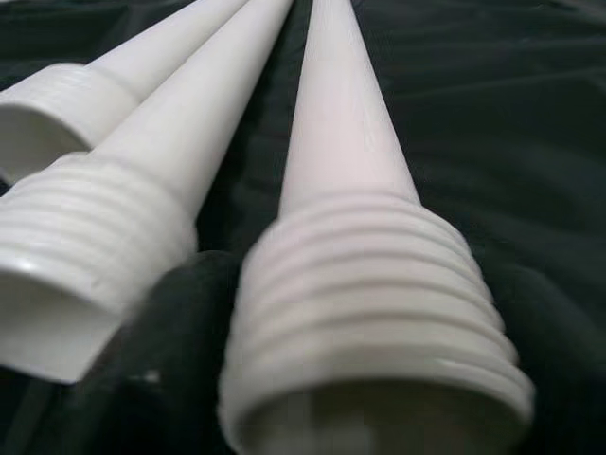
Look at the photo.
Depth to the spot at pixel (51, 261), please. (in cm) Digits only.
6.1
Tell me how far into the scene the spot at pixel (434, 390) sits, measured from the camera. (in cm) Digits only.
6.0
Camera-to-spot at pixel (222, 256) range, in cm? Digits only.
7.6
